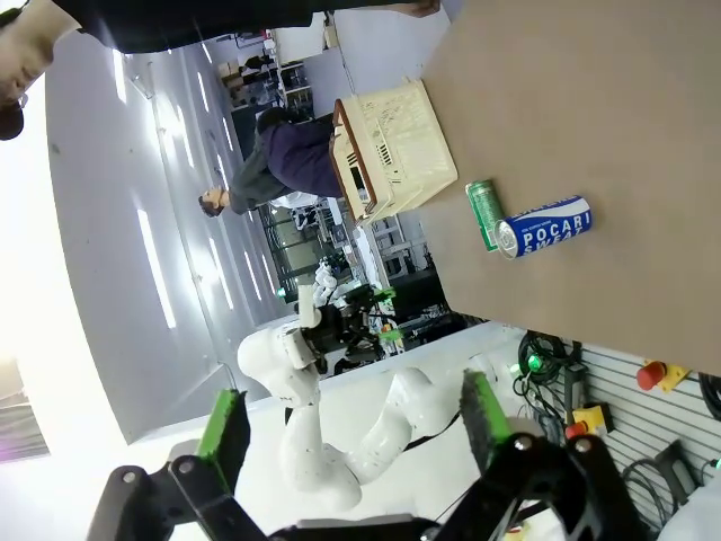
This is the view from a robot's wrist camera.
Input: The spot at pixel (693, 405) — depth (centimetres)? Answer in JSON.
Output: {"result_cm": 48.1}
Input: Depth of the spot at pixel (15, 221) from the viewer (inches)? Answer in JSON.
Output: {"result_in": 67.9}
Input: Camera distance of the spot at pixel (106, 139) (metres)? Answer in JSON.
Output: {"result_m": 2.629}
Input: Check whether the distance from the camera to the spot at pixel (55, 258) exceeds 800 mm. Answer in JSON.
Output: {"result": true}
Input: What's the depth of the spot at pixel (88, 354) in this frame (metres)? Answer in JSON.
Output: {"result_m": 1.867}
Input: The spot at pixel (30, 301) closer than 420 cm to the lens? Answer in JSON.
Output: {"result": true}
